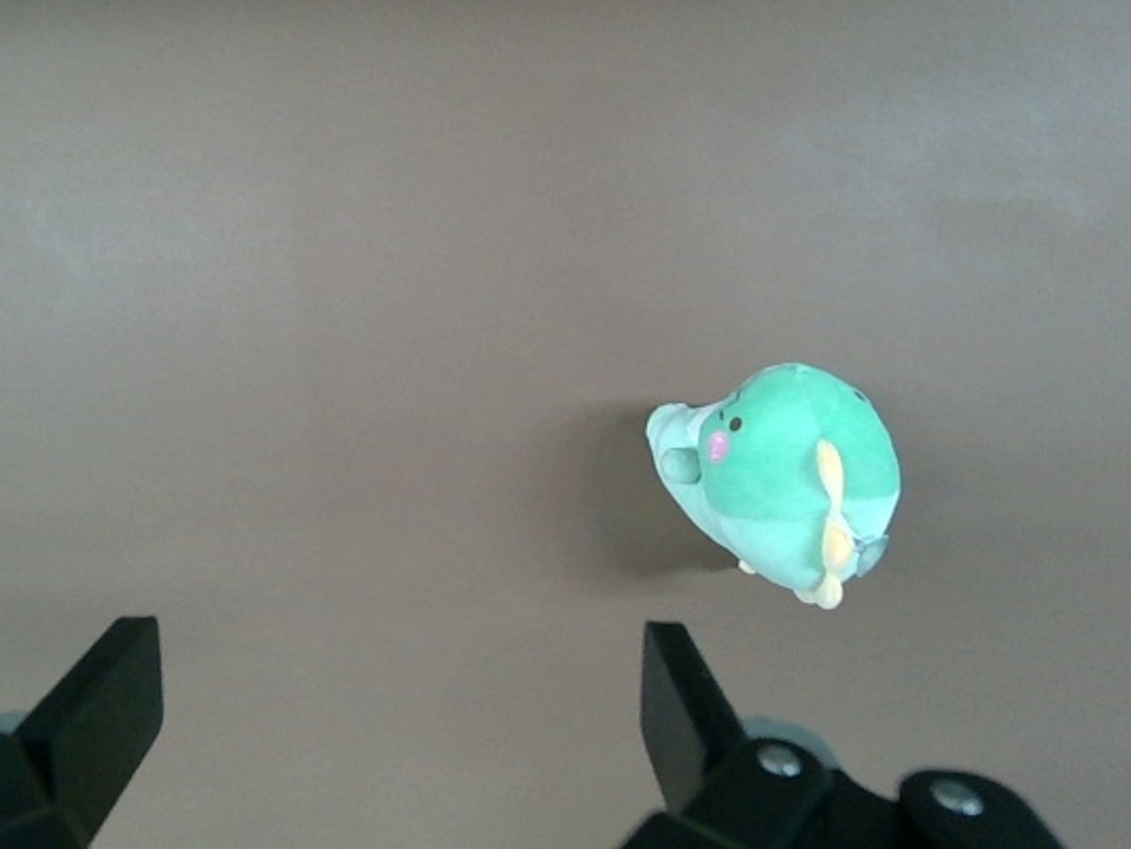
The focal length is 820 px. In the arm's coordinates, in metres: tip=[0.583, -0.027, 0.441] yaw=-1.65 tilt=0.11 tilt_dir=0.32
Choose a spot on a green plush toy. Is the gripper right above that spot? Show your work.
Green plush toy: at (786, 472)
Spot straight below the gripper: (470, 415)
Offset right in the image ~ 0.170 m
Offset up in the image ~ -0.014 m
Image right, in the arm's axes = (cos(yaw), sin(yaw)) = (cos(-1.65), sin(-1.65)) = (-0.079, -0.997)
Image up, in the arm's axes = (-sin(yaw), cos(yaw)) = (0.997, -0.079)
Move = offset right * image right + offset up * image up = 0.170 * (-0.079, -0.997) + (-0.014) * (0.997, -0.079) = (-0.027, -0.168) m
Goal = tip + move = (0.583, -0.027) + (-0.027, -0.168) = (0.556, -0.195) m
Length of the move = sqrt((-0.027)**2 + (-0.168)**2) = 0.170 m
Lined up (within 0.02 m)? 0.170 >= 0.02, so no
